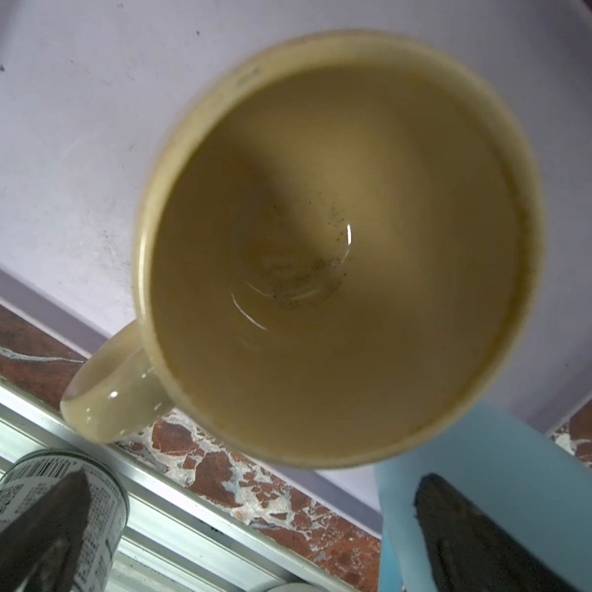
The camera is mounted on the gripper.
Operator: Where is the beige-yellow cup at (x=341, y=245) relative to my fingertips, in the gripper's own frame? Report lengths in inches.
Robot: right by 1.5 in, up by 1.8 in and forward by 2.5 in
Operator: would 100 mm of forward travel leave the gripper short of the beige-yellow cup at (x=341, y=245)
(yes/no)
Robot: no
